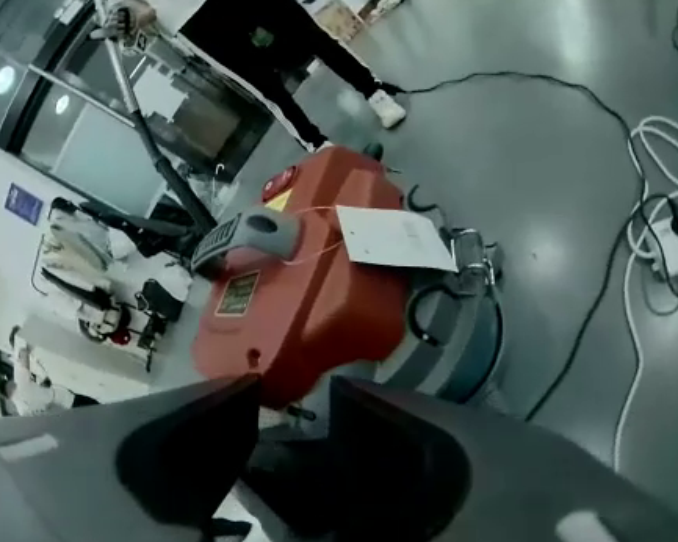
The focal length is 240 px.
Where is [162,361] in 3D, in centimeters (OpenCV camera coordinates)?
(-165.9, 90.7, 181.0)

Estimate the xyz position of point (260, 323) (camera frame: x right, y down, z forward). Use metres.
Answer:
(-0.054, 0.038, 0.158)

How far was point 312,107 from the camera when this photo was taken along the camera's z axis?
1.675m

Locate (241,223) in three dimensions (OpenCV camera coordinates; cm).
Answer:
(-6.8, -3.4, 15.4)

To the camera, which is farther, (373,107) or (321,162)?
(373,107)

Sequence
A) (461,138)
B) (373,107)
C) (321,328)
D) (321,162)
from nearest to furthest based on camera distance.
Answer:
(321,328) → (321,162) → (461,138) → (373,107)

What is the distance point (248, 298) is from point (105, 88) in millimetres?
3101

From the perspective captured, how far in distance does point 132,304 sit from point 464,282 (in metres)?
2.810

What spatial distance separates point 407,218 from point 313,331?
0.114 meters

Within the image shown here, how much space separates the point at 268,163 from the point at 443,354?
6.924 ft

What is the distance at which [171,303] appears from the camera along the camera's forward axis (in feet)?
6.016

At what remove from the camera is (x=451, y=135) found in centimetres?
68.7

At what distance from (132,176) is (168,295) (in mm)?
1447

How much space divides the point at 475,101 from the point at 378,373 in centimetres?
93.0

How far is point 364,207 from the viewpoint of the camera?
0.628 feet

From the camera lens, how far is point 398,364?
16.4cm

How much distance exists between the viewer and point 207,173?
2.276 meters

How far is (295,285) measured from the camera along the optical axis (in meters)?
0.154

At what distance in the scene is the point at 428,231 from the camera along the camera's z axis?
18.5 cm

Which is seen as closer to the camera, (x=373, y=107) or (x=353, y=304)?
(x=353, y=304)

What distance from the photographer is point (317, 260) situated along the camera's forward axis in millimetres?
153

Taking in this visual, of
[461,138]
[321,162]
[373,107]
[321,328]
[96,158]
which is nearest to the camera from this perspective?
[321,328]
